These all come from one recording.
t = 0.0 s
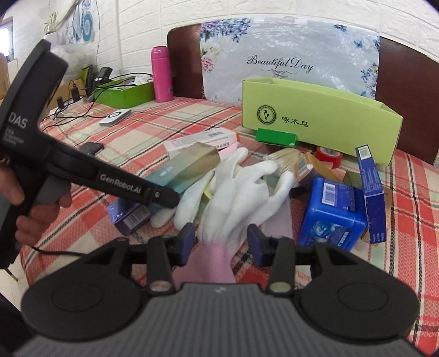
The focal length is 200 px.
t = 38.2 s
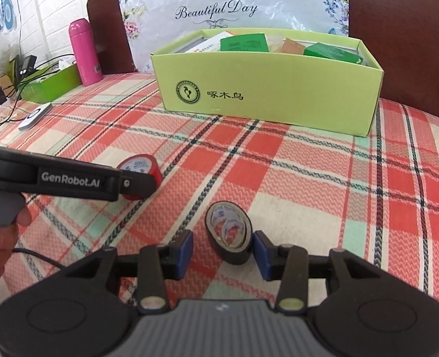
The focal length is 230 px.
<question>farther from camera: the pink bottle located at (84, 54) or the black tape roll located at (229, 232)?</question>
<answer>the pink bottle</answer>
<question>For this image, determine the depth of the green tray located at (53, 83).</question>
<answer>~0.487 m</answer>
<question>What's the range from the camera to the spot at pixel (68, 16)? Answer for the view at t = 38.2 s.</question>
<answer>~0.523 m</answer>
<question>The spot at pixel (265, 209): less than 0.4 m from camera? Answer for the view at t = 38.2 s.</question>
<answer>yep</answer>
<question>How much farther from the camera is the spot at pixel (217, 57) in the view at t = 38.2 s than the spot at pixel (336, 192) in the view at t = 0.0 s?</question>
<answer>0.079 m</answer>
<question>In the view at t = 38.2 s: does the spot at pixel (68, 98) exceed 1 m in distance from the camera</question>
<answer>nope</answer>
